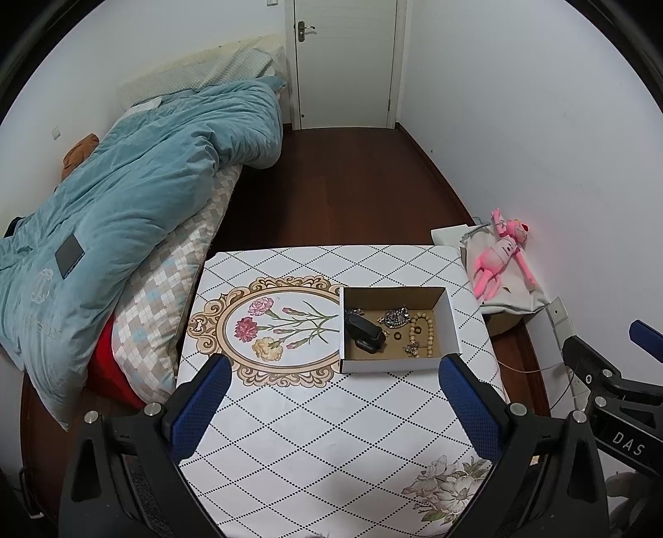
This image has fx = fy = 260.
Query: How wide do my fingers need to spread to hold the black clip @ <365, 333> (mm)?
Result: 71 millimetres
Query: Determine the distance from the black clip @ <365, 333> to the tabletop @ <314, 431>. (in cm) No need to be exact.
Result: 17 centimetres
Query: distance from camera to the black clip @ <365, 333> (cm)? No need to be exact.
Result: 38 centimetres
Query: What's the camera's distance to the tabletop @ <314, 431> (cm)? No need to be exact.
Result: 33 centimetres
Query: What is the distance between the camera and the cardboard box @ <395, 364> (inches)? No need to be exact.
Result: 14 inches
